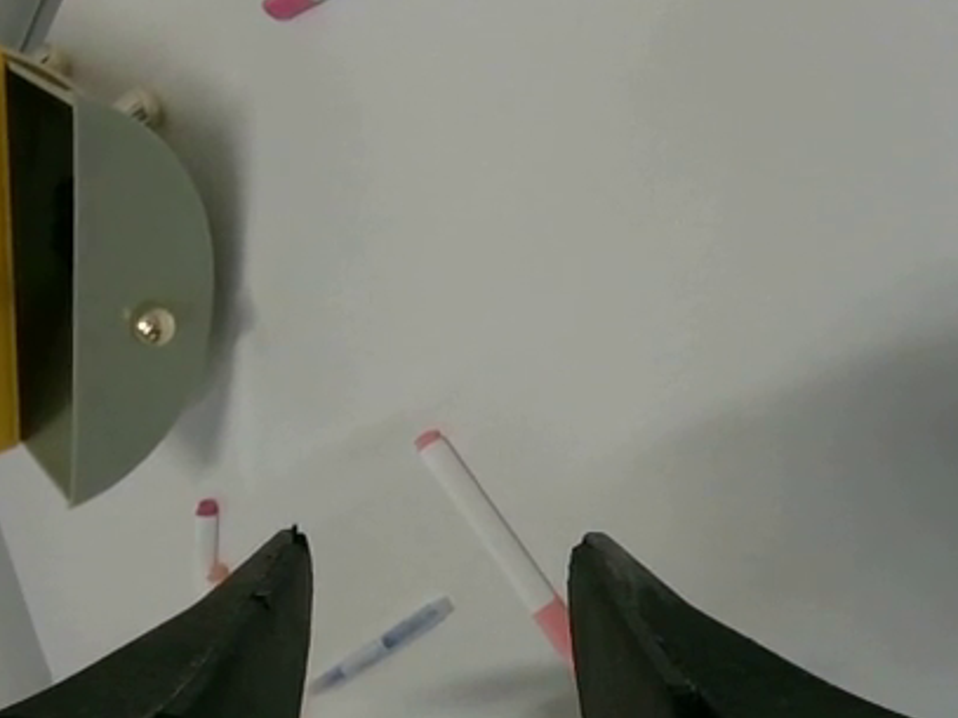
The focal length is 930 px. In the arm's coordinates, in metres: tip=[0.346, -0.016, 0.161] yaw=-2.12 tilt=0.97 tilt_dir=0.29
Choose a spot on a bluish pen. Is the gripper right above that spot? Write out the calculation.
Bluish pen: pixel (382, 646)
Going straight down, the gripper lands at: (896, 376)
Gap right in the picture ≈ -0.239 m
Gap up in the picture ≈ -0.183 m
Picture right, in the arm's axes = (cos(yaw), sin(yaw)) = (cos(-2.12), sin(-2.12)) = (-0.522, -0.853)
Picture up, in the arm's axes = (-sin(yaw), cos(yaw)) = (0.853, -0.522)
Move = gap right * picture right + gap up * picture up = -0.239 * (-0.522, -0.853) + (-0.183) * (0.853, -0.522) = (-0.031, 0.299) m
Goal = tip + move = (0.346, -0.016) + (-0.031, 0.299) = (0.315, 0.283) m
Length of the move = sqrt((-0.031)^2 + 0.299^2) = 0.301 m
Lined up (within 0.02 m)? 0.301 >= 0.02, so no
